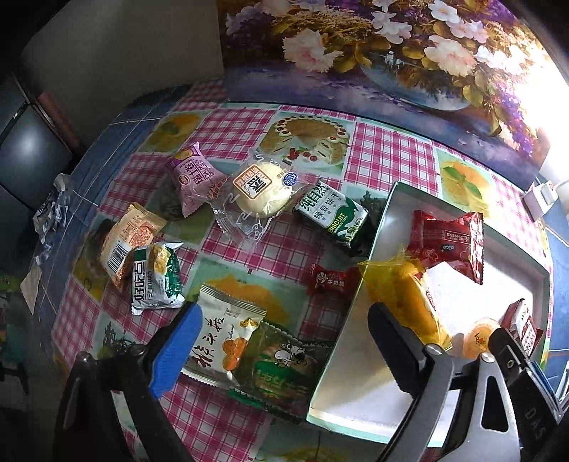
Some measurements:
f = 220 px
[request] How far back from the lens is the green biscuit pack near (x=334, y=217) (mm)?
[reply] 192 mm
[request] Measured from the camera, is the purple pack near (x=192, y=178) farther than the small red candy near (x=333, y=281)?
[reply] yes
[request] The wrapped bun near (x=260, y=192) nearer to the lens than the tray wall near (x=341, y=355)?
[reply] no
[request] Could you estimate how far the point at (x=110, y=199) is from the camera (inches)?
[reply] 11.1 in
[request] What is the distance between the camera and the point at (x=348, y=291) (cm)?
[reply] 17.4 cm
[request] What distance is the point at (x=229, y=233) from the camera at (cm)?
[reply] 19.8 cm
